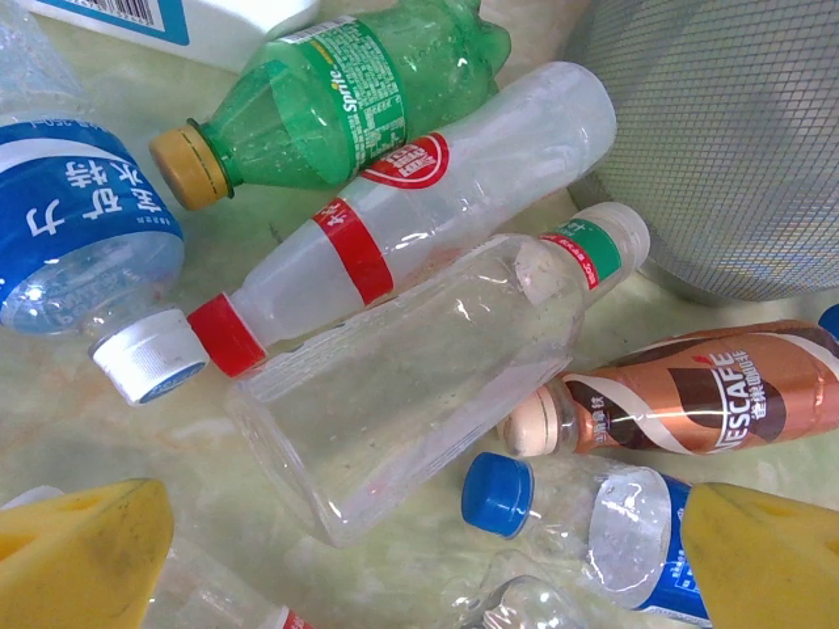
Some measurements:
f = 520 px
[request] Which direction, right or left, gets the green bottle over to the white cap at (x=155, y=354)?
[reply] Left.
[request] What's the sideways direction that gets the gripper clear of the yellow cap at (x=190, y=169)?
[reply] Right.
[request] From the green bottle, which vertical direction in the image leads to the white cap at (x=155, y=354)? Say up or down.
[reply] Down.
